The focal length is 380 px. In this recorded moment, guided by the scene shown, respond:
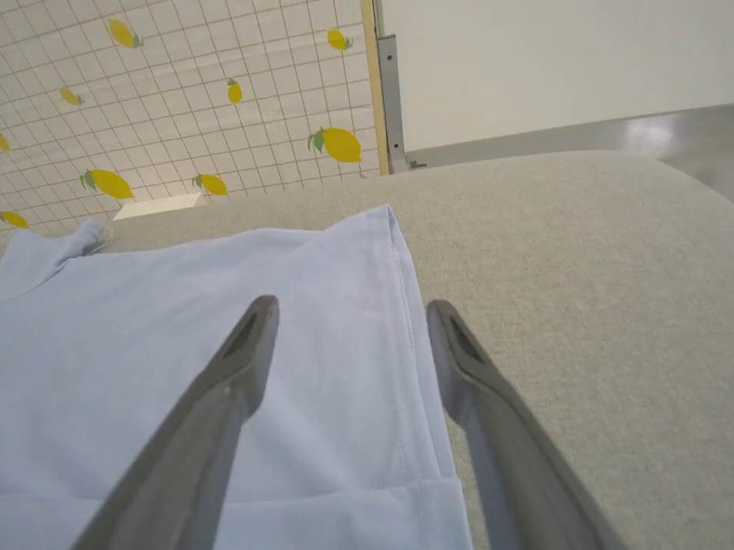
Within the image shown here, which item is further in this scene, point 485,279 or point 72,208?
point 72,208

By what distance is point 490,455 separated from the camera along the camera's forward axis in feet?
0.23

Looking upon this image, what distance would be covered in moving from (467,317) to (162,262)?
0.27 metres

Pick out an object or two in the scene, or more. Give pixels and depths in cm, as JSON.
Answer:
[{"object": "garment", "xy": [115, 344], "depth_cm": 26.1}]

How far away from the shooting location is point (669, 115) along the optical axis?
3.463 feet

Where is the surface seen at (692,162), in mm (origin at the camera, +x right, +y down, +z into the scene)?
(884, -307, 1060)

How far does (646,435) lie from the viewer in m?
0.19

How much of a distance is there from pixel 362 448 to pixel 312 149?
2.590 ft

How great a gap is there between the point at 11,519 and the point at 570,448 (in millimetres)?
290

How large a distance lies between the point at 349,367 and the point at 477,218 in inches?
7.08

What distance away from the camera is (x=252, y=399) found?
0.279 feet

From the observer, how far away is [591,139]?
108.6cm

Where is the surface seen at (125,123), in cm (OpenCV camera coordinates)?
(-54.2, -34.3, 80.7)

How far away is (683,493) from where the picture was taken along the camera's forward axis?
0.553 feet

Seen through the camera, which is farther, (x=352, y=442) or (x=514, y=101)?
(x=514, y=101)

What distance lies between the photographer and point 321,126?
33.03 inches

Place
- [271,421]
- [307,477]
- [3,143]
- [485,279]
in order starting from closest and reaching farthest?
[307,477] < [271,421] < [485,279] < [3,143]

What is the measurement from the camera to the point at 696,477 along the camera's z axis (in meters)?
0.17
